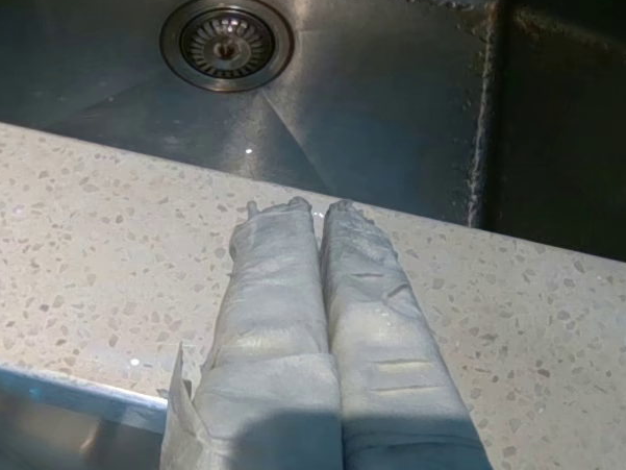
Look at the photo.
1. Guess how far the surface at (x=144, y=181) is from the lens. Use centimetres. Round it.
Roughly 26 centimetres.
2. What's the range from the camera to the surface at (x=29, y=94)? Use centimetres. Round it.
Roughly 55 centimetres.
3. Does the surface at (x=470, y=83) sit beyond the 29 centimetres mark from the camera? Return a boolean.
True
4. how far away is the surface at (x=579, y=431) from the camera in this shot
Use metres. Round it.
Roughly 0.23 metres.
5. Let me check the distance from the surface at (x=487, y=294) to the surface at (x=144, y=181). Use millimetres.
Roughly 138 millimetres.
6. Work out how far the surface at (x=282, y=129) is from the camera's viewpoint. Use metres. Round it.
Roughly 0.56 metres.
